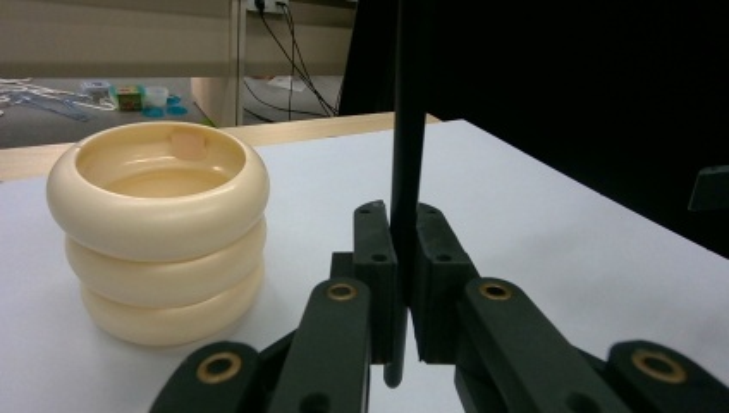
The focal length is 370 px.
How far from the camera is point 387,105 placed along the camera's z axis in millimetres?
1447

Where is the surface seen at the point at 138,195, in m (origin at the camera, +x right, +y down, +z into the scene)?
(-0.140, -0.007, 0.230)

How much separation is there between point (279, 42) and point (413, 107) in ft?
5.435

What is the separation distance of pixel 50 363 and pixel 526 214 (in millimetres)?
422

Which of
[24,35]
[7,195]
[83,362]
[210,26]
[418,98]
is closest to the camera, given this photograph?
[418,98]

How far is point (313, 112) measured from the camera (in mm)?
2068

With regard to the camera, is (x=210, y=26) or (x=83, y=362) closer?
(x=83, y=362)

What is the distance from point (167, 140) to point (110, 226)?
88mm

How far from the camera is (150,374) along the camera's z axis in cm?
19.7

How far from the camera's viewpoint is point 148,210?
0.161m

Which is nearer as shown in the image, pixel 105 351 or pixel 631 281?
pixel 105 351

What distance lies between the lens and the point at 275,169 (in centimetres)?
39.2

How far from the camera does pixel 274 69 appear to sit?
5.325ft

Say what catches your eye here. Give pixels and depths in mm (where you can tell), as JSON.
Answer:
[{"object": "rings", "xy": [159, 233]}, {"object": "rod", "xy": [410, 104], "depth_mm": 79}]

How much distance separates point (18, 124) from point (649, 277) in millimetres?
2069

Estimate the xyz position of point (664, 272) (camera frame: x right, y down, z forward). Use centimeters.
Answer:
(30.8, 6.8, 38.0)

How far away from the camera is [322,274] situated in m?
0.283

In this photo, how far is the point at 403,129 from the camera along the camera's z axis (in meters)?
0.082
